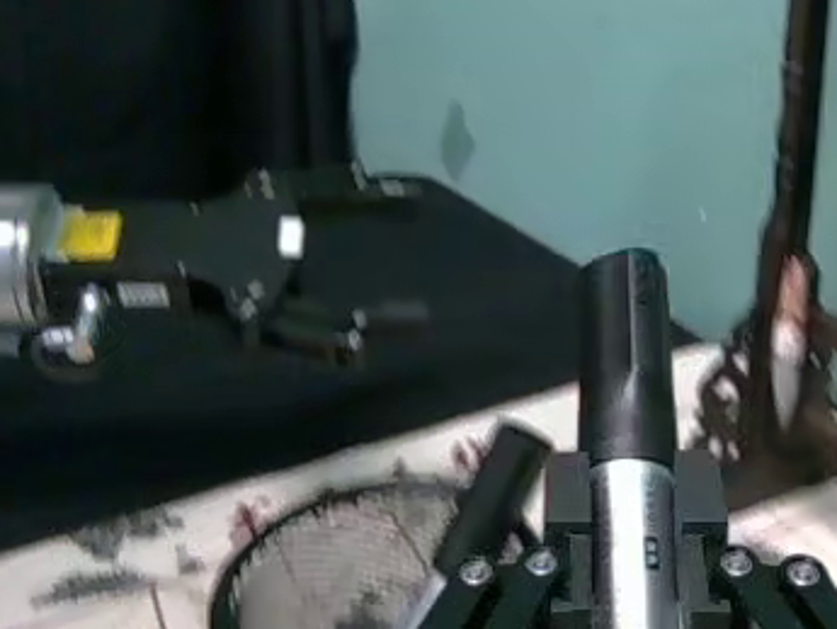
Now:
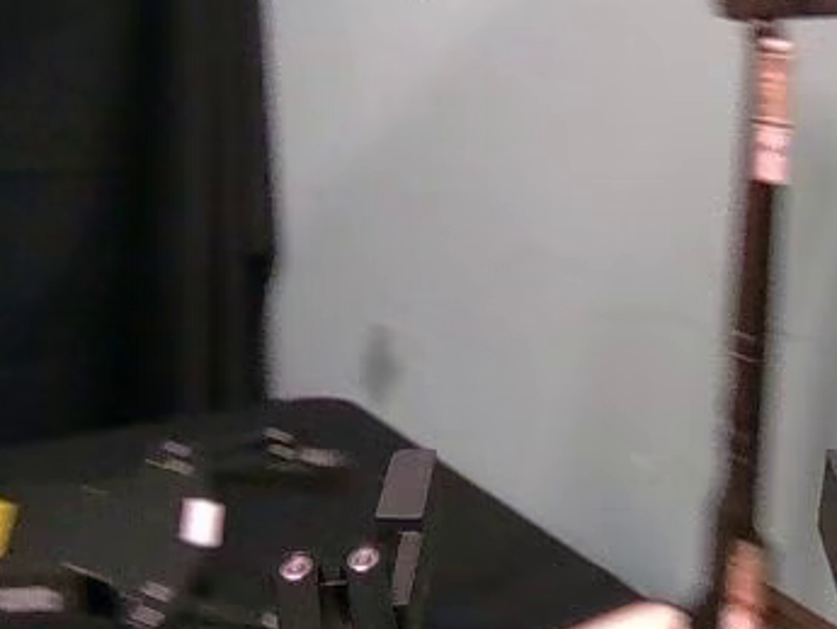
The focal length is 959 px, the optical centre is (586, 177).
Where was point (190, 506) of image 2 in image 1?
[283, 223]
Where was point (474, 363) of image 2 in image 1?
[542, 133]
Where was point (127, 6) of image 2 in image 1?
out of view
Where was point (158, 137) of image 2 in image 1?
out of view
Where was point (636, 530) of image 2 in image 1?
[695, 280]
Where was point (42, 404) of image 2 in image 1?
[145, 182]
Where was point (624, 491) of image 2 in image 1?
[684, 245]
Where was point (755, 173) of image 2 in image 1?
out of view
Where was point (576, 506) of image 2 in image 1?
hidden
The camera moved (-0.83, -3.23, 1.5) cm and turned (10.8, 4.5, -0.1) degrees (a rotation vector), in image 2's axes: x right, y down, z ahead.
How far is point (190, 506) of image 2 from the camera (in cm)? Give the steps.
Same point in image 1: (283, 223)
Lens distortion: small
With the camera's turn undone = (283, 223) rotated by (-10.8, -4.5, 0.1) degrees = (188, 412)
Parallax in y = 412 - 506 = -94 px
Pixels from centre = 412 - 177 = 235 px
Depth = (focal length × move down - pixels from centre × move ahead) / parallax = (959 × (-3.23) - 235 × 1.5) / (-94) = (-3097.57 - 352.5) / (-94) = -3450.07 / (-94) = 36.7 cm
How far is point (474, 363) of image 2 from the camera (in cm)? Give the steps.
Same point in image 1: (542, 133)
Lens distortion: small
With the camera's turn undone = (542, 133) rotated by (-10.8, -4.5, 0.1) degrees = (465, 315)
Parallax in y = 315 - 363 = -48 px
Pixels from centre = 315 - 177 = 138 px
Depth = (focal length × move down - pixels from centre × move ahead) / parallax = (959 × (-3.23) - 138 × 1.5) / (-48) = (-3097.57 - 207) / (-48) = -3304.57 / (-48) = 68.8 cm
